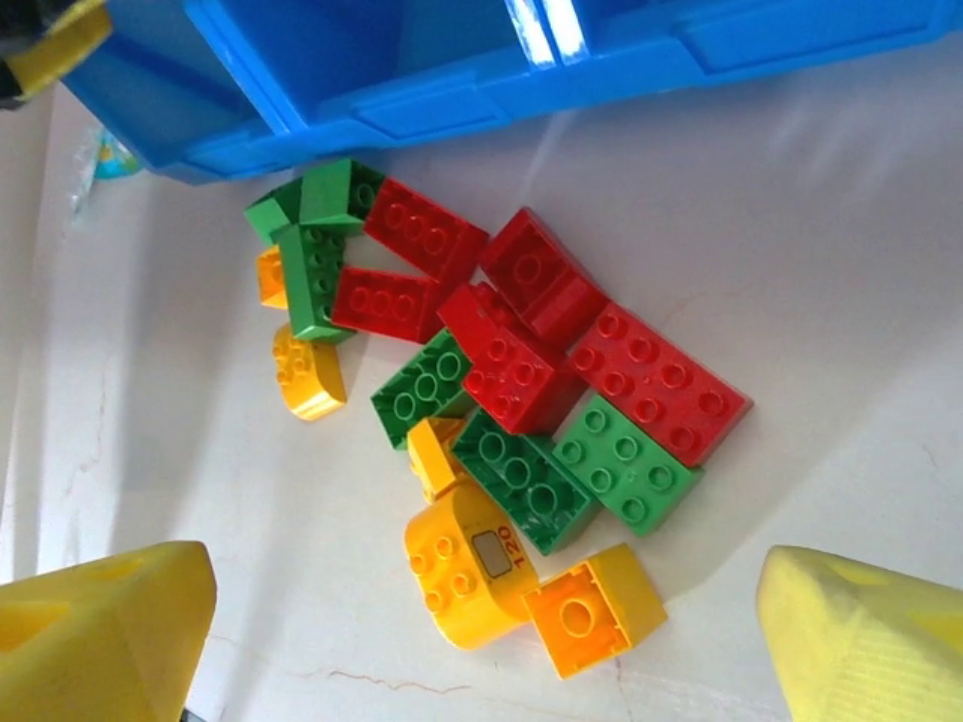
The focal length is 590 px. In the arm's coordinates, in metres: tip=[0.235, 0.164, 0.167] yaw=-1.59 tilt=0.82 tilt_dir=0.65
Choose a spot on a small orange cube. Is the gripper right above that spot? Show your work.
Small orange cube: at (595, 609)
Spot straight below the gripper: (716, 498)
Offset right in the picture ≈ -0.033 m
Offset up in the picture ≈ -0.037 m
Picture right, in the arm's axes = (cos(yaw), sin(yaw)) = (cos(-1.59), sin(-1.59)) = (-0.019, -1.000)
Picture up, in the arm's axes = (-sin(yaw), cos(yaw)) = (1.000, -0.019)
Move = offset right * picture right + offset up * picture up = -0.033 * (-0.019, -1.000) + (-0.037) * (1.000, -0.019) = (-0.036, 0.034) m
Goal = tip + move = (0.235, 0.164) + (-0.036, 0.034) = (0.199, 0.198) m
Distance to move = sqrt((-0.036)^2 + 0.034^2) = 0.050 m
Lined up (within 0.02 m)? 0.050 >= 0.02, so no
